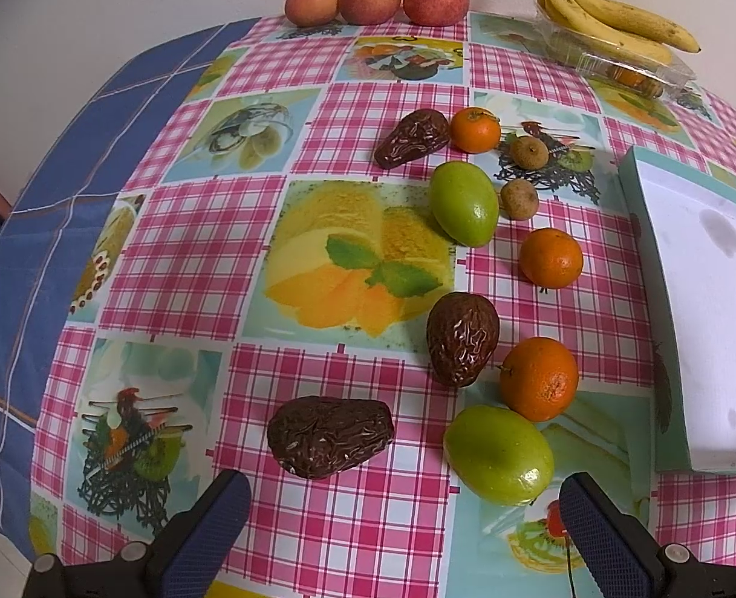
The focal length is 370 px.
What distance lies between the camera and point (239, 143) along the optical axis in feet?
0.915

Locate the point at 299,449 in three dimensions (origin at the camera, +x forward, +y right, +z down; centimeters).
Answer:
(14.2, -2.9, 6.1)

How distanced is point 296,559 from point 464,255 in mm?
187

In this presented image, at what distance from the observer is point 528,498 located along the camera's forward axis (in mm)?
125

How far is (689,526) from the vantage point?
0.397 ft

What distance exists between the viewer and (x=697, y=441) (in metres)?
0.143

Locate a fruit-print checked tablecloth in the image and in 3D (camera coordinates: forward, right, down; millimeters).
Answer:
[334, 511], at (153, -17, 98)

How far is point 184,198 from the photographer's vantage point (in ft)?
0.844

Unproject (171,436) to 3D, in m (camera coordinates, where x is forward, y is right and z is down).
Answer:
(0.178, -0.113, 0.072)

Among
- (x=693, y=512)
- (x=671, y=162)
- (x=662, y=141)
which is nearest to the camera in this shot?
(x=693, y=512)

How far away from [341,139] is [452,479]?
24.2 centimetres

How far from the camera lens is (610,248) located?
207 mm

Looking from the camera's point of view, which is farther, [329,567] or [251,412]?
[251,412]

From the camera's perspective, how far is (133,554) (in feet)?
0.178

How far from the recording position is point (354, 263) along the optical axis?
214 millimetres

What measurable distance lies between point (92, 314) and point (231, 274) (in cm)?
12.5

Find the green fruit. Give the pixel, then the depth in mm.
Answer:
(498, 454), 128 mm

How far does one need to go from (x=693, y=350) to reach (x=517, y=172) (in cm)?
17.2

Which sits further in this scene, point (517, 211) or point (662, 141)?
point (662, 141)
